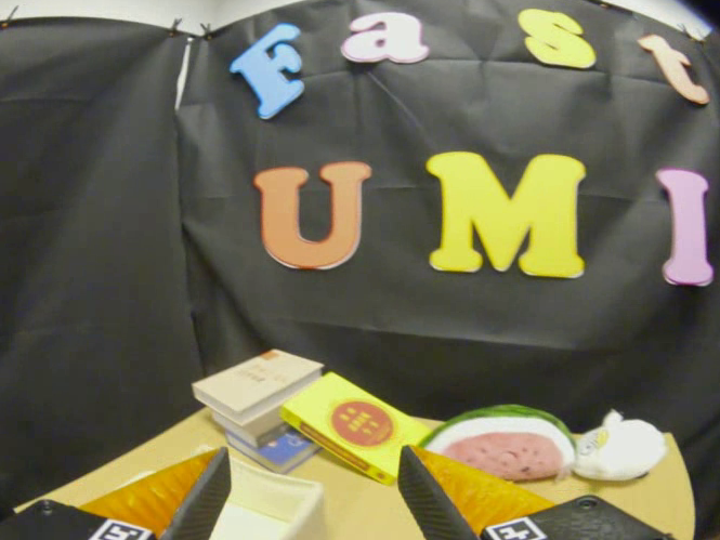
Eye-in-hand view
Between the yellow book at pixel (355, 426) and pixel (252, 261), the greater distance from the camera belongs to pixel (252, 261).
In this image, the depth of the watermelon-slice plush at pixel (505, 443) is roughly 0.469 m.
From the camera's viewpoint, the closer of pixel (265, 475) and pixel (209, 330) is pixel (265, 475).
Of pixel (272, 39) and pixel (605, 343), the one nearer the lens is pixel (605, 343).
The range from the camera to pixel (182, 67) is 0.926 m.
